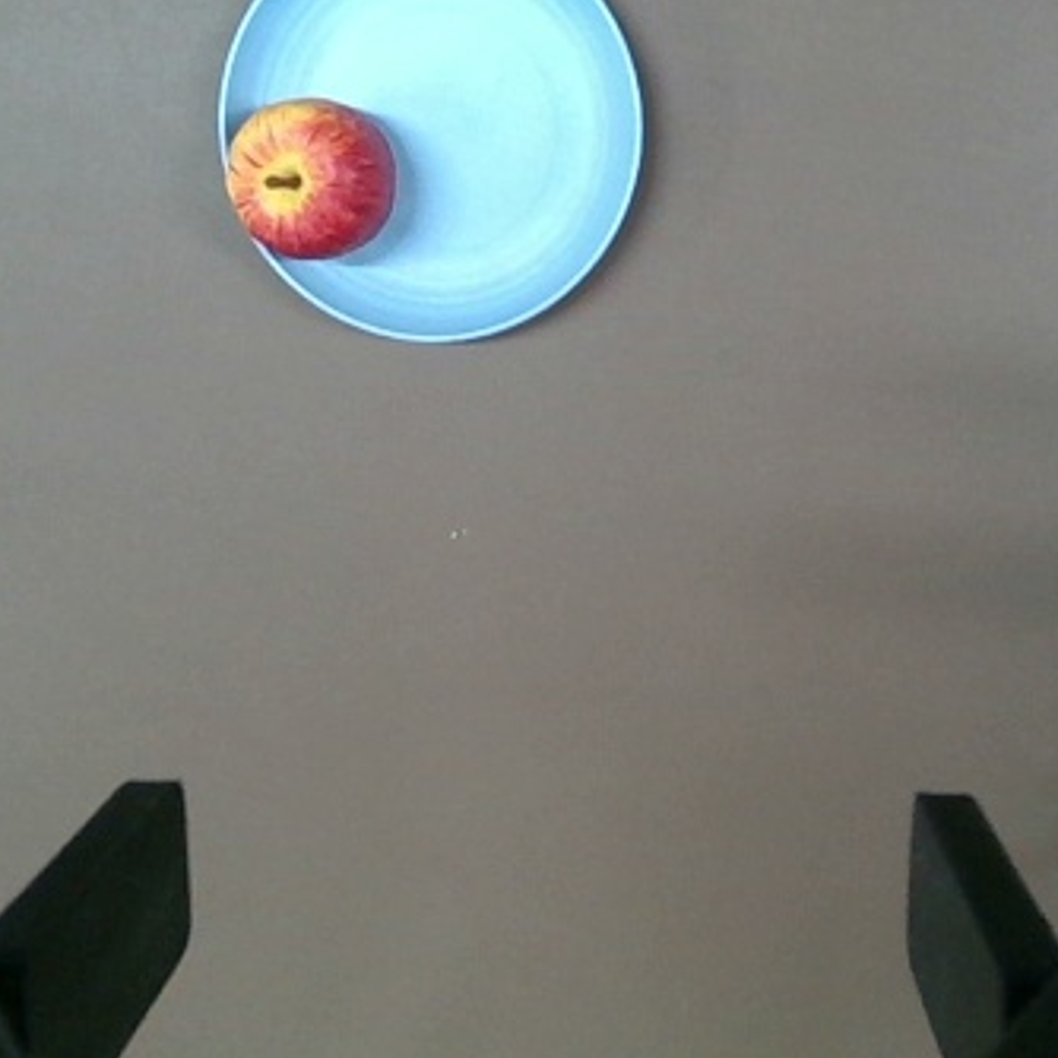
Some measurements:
1. dist the blue plate near x=508, y=102 to the apple near x=308, y=182 (cm)?
10.3
2. narrower than 4.1 cm, the apple? (Y/N)
N
3. Where along the depth axis is the apple, counting from the camera (cm)?
54.3
4. Give the depth of the blue plate relative to the camera. Answer in cm.
58.2
